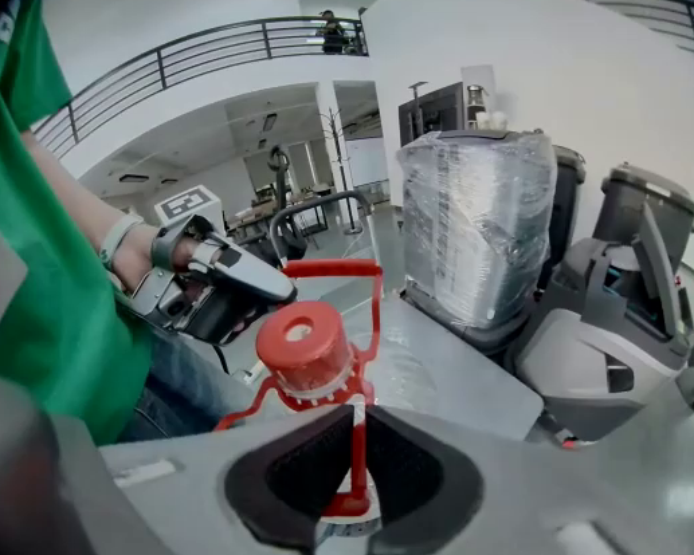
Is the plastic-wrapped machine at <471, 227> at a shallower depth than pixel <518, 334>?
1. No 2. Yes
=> 2.
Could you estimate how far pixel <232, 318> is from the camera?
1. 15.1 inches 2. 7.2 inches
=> 2.
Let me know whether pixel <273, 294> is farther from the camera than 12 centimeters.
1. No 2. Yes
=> 2.
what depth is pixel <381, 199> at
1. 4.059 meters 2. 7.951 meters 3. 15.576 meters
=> 1.
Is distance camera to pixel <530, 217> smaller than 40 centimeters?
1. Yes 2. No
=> 2.
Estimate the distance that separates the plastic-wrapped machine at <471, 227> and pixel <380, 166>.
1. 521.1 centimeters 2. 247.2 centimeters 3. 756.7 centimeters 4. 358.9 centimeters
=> 4.
